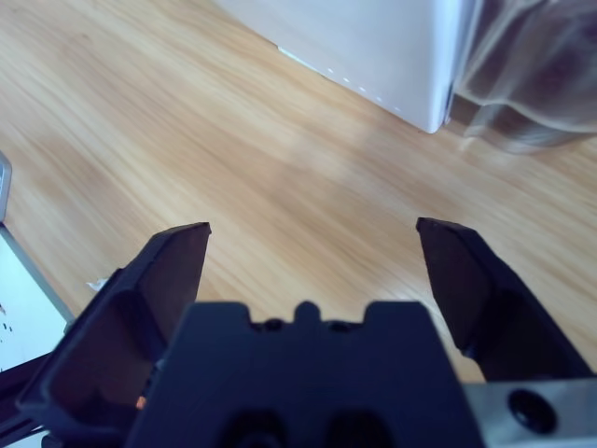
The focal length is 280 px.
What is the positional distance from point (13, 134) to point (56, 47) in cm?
15.0

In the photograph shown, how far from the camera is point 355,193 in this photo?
19.2 centimetres

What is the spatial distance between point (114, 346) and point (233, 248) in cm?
17.2

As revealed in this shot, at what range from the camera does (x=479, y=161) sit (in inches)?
6.33

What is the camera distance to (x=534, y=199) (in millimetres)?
153

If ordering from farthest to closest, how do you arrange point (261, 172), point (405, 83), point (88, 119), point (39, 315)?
point (39, 315), point (88, 119), point (261, 172), point (405, 83)

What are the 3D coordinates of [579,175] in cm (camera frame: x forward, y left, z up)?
(14.4, -14.6, 3.3)

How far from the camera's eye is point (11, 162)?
371 millimetres

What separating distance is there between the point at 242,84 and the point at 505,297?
0.22m

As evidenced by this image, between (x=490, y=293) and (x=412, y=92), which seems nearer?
(x=490, y=293)

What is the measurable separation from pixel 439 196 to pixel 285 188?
0.351 ft

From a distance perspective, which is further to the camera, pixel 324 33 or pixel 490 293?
pixel 324 33

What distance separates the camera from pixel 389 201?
18.4 cm

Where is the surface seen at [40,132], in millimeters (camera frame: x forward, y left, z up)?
(332, 327, 129)

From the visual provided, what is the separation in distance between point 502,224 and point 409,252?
2.14 inches

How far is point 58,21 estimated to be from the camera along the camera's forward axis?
295 millimetres

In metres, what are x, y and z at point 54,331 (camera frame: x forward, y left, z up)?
(0.383, 0.356, -0.134)

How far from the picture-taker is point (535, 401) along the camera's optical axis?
0.05 meters

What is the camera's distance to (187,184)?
249 mm

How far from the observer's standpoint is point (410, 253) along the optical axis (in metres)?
0.18

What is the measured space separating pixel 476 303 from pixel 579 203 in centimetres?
12.4

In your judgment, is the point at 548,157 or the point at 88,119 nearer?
the point at 548,157

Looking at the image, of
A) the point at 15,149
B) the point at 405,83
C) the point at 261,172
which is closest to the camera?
the point at 405,83
